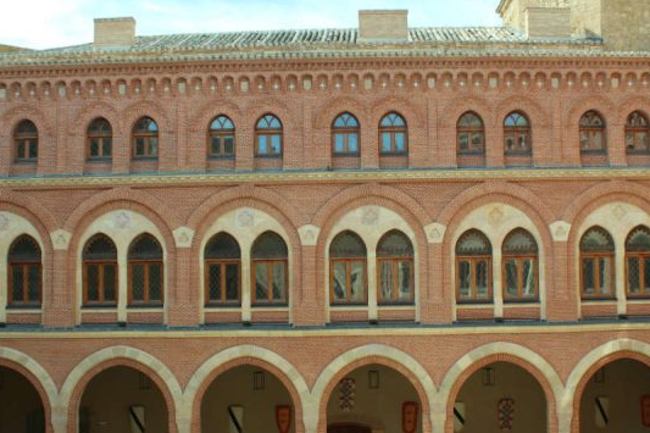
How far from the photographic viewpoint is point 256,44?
24835mm

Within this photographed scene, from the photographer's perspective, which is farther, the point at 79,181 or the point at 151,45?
the point at 151,45

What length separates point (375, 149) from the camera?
21.9 metres

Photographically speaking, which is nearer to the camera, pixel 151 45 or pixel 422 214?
pixel 422 214

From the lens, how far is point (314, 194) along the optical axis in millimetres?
21941

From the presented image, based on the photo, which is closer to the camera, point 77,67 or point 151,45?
point 77,67

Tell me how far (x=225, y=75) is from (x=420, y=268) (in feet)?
23.9

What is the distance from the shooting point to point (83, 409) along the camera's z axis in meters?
25.3

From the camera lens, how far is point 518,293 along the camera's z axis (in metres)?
21.7

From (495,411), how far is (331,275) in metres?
7.23

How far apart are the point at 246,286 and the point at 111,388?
654 cm

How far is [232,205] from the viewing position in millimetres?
22126

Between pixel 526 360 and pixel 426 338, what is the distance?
2670 millimetres

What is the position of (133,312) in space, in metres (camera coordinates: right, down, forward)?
(-5.11, 2.58, 22.12)

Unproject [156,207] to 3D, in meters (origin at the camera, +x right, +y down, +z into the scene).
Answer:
(-4.48, -0.22, 22.12)

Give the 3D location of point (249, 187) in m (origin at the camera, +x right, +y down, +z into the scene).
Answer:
(-2.01, -0.78, 22.01)

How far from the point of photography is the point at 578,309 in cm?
2139

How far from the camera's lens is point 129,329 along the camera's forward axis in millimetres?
21858

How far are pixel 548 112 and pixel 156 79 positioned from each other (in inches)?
412

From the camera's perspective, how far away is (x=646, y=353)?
21.2 meters

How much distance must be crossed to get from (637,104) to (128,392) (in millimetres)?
16927
